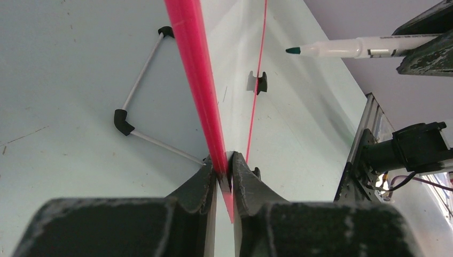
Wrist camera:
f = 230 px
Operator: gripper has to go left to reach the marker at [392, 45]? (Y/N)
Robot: N
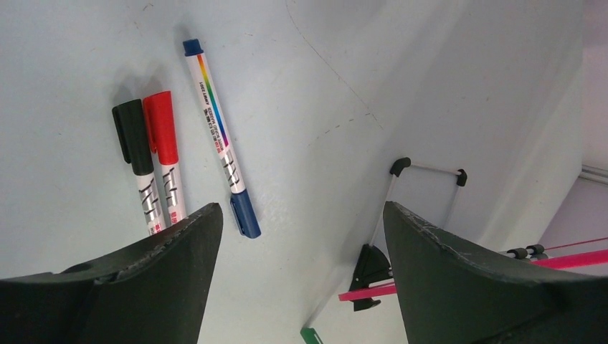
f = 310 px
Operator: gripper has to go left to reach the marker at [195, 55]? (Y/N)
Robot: Y
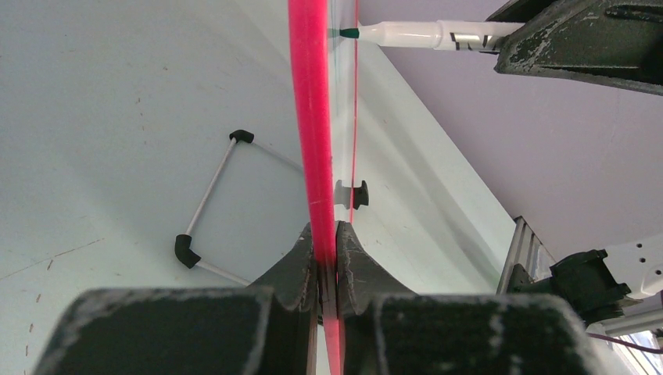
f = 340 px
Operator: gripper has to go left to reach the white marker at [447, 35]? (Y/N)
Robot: N
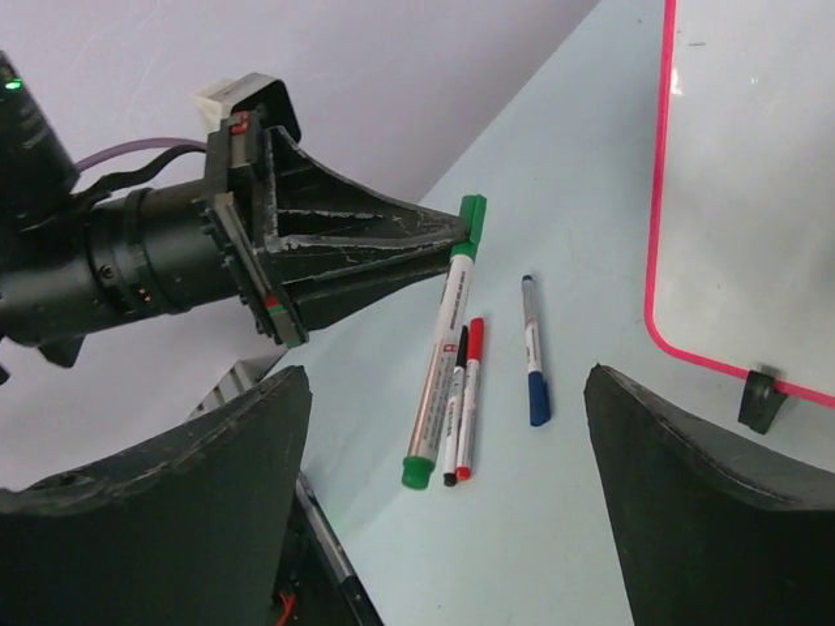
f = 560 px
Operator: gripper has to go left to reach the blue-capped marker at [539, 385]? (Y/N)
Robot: N
